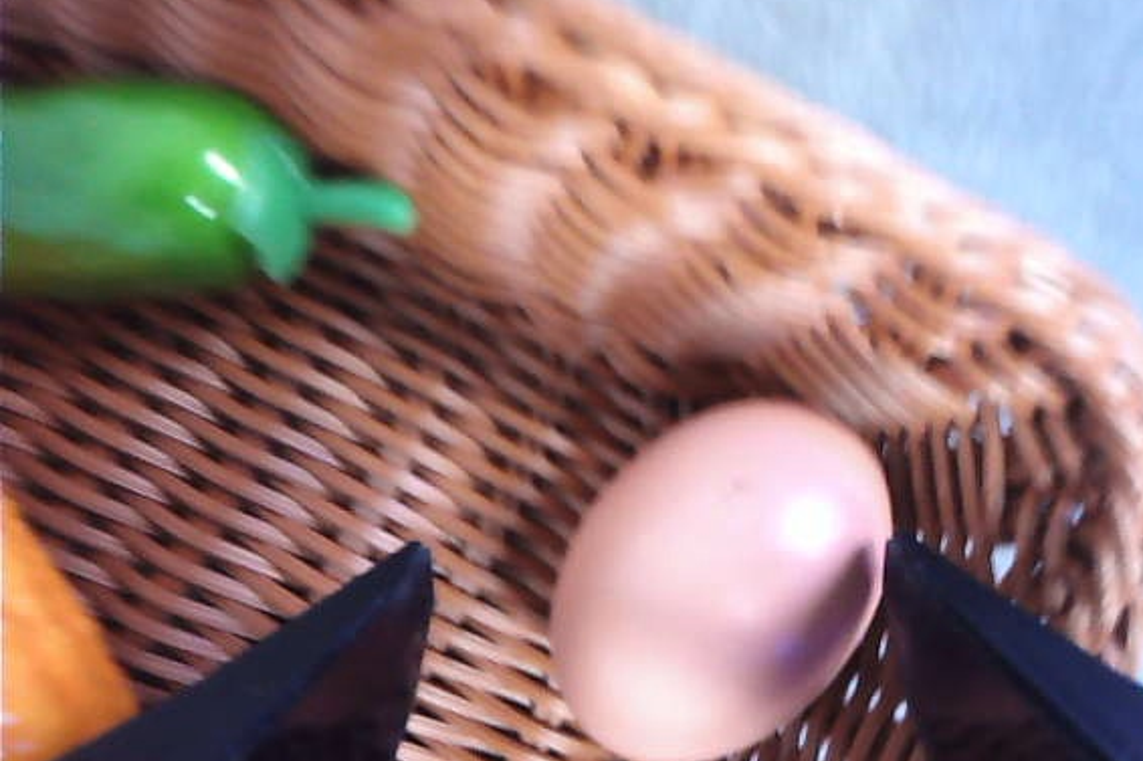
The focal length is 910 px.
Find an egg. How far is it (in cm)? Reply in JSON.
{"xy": [715, 594], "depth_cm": 12.6}
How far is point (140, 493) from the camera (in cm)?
15.5
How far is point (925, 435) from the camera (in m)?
0.145
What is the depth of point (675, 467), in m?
0.136
